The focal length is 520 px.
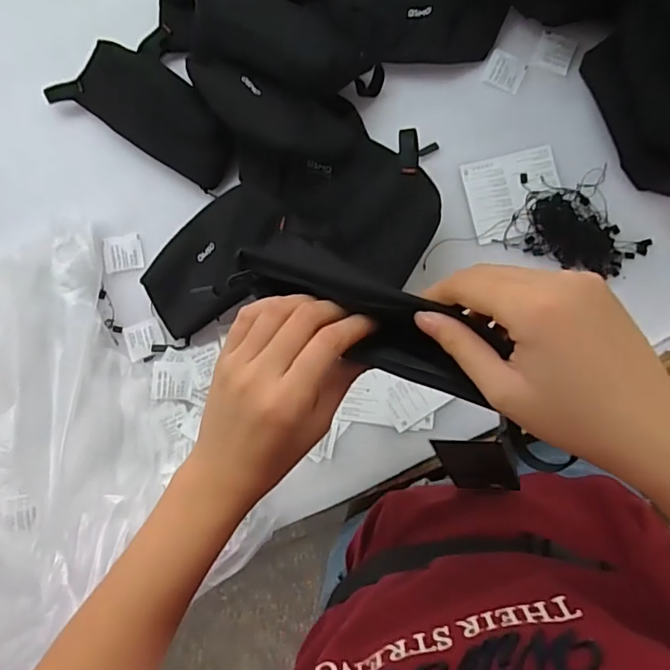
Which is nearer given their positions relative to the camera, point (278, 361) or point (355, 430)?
point (278, 361)

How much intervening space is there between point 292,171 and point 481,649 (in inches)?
17.10

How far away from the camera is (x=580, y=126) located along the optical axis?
0.554 meters

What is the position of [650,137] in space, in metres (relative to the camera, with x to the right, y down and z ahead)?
(0.304, -0.190, 0.492)

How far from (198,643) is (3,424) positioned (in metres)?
1.083

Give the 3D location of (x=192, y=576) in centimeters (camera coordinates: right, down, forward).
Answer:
(-8.4, 14.1, 31.1)

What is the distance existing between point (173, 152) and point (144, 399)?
27.0cm

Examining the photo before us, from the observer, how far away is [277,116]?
0.511m

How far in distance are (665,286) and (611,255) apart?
6.4 centimetres

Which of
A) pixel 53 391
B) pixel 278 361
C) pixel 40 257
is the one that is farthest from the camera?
pixel 40 257

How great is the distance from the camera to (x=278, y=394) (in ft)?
0.872

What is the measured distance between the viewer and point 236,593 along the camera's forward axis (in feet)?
4.255

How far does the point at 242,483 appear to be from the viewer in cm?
30.0

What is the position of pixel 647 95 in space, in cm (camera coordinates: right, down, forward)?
(29.4, -22.5, 48.0)

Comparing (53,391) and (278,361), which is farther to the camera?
(53,391)

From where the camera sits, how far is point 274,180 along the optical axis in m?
0.531

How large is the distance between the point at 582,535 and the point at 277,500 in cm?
30.2

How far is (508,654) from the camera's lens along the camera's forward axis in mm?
226

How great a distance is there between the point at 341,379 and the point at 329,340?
0.042 m

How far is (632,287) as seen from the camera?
541 mm

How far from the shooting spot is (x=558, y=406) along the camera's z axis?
0.226 metres

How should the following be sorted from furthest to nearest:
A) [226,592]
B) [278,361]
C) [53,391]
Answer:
[226,592] → [53,391] → [278,361]

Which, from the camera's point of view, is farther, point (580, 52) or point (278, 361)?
point (580, 52)
